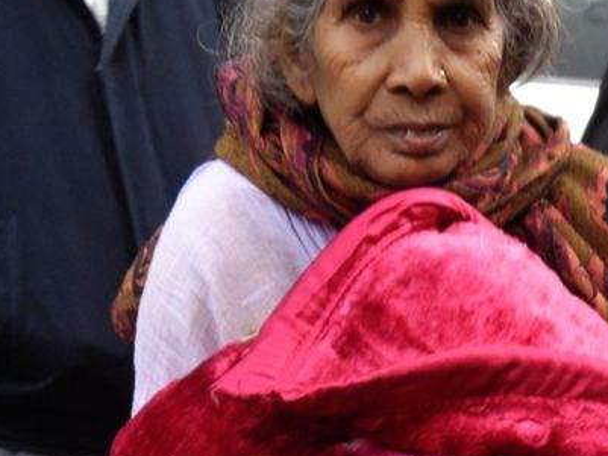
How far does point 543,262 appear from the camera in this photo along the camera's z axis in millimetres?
1796

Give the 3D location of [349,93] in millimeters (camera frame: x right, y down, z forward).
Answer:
(46, -137, 1880)

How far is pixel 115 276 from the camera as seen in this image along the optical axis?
2.69 meters

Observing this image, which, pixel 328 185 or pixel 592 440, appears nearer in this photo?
pixel 592 440

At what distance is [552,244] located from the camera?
1.89 meters

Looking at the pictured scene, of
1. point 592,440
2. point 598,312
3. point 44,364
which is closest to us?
point 592,440

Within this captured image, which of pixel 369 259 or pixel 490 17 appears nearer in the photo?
pixel 369 259

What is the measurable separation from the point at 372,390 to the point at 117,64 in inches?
51.0

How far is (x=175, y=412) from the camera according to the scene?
1657mm

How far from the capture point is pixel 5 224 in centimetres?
265

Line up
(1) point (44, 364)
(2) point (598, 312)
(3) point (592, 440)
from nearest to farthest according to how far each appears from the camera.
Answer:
(3) point (592, 440), (2) point (598, 312), (1) point (44, 364)

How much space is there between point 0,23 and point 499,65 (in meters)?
1.00

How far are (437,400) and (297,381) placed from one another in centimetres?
12

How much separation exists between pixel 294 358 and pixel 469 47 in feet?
1.55

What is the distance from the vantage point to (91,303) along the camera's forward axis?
2.66 metres

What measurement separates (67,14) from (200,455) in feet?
4.15

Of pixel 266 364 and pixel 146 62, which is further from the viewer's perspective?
pixel 146 62

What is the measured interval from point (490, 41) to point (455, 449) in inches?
21.2

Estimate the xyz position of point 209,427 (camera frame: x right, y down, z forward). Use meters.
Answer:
(-0.08, 0.17, 1.61)

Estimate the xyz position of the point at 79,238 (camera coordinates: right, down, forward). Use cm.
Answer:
(-32, 2, 267)

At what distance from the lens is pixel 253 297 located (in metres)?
1.84

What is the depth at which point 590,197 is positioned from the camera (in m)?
1.93

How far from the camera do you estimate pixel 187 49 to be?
2.81 m
